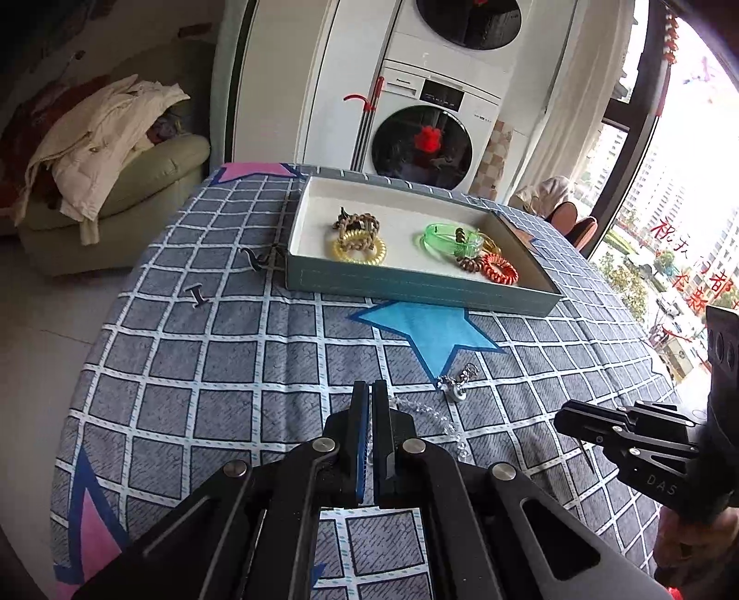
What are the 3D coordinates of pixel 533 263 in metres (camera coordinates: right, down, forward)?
(0.221, -0.072, 0.344)

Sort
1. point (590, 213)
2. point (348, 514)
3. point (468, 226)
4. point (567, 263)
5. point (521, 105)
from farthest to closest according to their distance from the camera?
point (521, 105) → point (590, 213) → point (567, 263) → point (468, 226) → point (348, 514)

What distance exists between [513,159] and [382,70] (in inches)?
37.84

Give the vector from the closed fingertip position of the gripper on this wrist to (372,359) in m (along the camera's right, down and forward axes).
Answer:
(0.000, 0.000, 0.094)

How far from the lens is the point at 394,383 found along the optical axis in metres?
0.212

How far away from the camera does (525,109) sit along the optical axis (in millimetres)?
1163

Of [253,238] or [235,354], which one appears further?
[253,238]

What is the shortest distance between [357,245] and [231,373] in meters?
0.190

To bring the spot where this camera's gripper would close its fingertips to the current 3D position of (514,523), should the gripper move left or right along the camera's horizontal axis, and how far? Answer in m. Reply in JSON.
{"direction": "right", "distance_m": 0.032}

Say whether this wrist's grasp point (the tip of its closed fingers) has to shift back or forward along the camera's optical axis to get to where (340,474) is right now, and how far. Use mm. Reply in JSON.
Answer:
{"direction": "back", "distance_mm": 61}

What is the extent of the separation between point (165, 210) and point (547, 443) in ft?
3.507

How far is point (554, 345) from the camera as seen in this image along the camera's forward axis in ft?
0.987

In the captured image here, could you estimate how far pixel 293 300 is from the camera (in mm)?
248

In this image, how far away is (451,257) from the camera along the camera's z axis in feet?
1.206

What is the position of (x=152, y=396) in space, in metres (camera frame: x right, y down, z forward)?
(-0.155, 0.057, 0.150)

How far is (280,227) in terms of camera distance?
0.331 metres

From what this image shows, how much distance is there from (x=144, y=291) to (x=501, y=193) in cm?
181.1

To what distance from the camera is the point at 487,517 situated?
0.055 meters

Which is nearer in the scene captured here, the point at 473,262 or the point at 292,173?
the point at 473,262

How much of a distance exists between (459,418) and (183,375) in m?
0.210

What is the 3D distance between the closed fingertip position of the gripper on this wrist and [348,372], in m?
0.081

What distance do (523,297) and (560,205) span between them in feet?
2.965

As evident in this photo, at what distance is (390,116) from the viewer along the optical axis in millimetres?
1090

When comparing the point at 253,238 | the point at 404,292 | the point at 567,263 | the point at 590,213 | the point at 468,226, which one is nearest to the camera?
the point at 404,292

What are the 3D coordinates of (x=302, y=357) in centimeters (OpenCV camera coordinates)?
(-5.3, 3.2, 20.8)

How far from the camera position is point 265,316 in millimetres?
227

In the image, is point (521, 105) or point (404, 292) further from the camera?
point (521, 105)
